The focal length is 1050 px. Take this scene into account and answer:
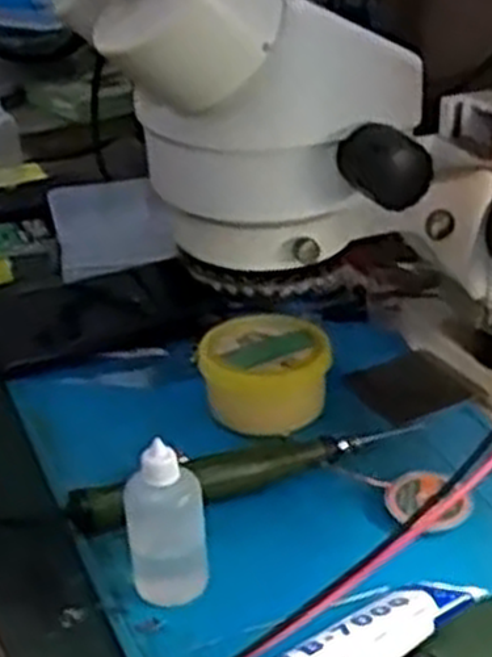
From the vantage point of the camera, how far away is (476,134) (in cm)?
59.5

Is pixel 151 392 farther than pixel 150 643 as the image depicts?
Yes

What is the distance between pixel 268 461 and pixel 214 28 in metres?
0.24

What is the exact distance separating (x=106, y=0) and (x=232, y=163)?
0.269ft

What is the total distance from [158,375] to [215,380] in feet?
0.29

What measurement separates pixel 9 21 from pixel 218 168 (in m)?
0.62

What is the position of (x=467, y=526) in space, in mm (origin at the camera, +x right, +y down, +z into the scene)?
(114, 102, 529)

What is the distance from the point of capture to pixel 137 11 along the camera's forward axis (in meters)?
0.44

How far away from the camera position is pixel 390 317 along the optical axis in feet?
2.40

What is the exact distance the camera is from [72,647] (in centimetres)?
48.6

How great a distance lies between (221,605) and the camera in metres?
0.50

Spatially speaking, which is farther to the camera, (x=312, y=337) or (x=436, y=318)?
(x=436, y=318)

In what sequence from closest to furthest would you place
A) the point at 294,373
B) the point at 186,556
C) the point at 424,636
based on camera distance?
the point at 424,636
the point at 186,556
the point at 294,373

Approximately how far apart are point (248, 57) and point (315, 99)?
0.04 meters

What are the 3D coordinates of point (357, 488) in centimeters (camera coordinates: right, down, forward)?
(6.0, 8.6, 56.0)

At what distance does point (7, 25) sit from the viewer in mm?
1038

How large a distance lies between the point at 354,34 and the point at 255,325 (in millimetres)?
228

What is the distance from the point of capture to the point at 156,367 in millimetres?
702

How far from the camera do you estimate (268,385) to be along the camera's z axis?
0.60m

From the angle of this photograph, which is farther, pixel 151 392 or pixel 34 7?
pixel 34 7

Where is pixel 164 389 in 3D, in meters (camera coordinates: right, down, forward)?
(-0.052, 0.040, 0.692)

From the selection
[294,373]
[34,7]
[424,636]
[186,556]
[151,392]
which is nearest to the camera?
[424,636]

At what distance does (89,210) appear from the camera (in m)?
0.84
